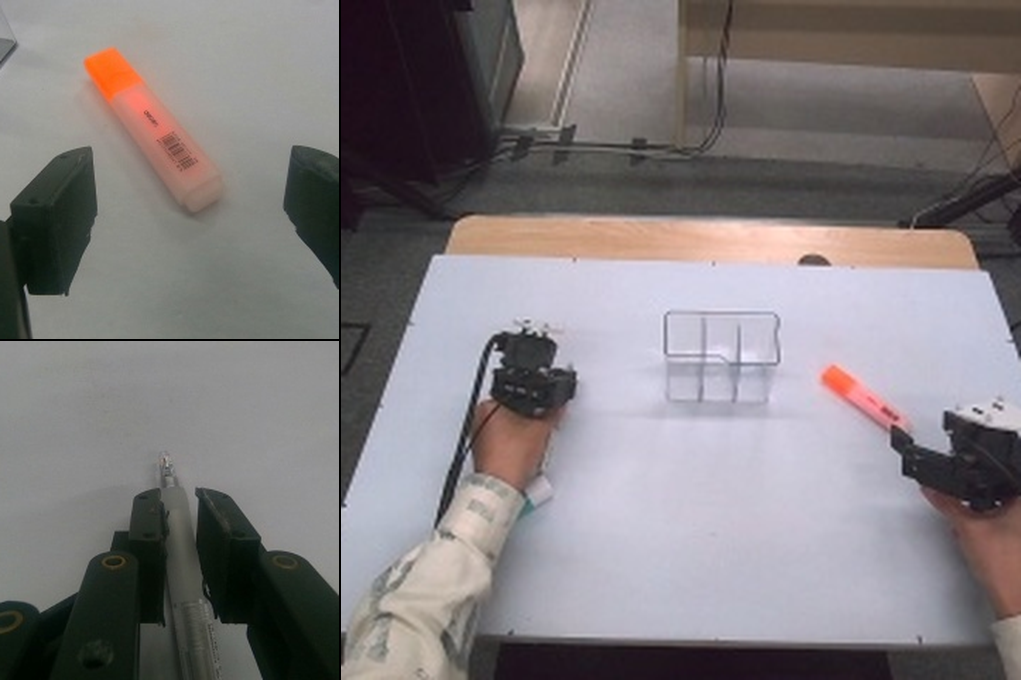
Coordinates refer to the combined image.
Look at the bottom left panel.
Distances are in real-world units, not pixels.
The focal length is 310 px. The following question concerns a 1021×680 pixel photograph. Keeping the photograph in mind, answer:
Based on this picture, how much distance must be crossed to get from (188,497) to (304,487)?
0.181 feet

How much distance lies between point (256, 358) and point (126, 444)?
76mm

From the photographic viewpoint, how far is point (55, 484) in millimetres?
115

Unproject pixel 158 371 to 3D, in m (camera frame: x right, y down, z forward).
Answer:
(-0.005, -0.063, 0.137)

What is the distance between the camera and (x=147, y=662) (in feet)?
0.32

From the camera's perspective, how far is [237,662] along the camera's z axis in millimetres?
92

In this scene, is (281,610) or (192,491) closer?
(281,610)

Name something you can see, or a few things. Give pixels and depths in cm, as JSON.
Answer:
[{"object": "slim silver pen", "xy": [177, 546], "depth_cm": 9.6}]

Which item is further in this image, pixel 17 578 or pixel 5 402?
pixel 5 402

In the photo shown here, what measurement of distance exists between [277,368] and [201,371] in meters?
0.04

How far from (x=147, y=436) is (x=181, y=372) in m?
0.04

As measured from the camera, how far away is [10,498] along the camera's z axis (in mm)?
111

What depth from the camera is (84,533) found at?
11.0 centimetres

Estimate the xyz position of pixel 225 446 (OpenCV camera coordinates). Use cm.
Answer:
(2.3, -2.7, 12.9)

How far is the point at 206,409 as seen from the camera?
0.438 feet

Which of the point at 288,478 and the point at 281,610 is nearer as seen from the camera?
the point at 281,610

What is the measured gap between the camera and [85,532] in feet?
0.36

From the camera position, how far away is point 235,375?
0.14 m
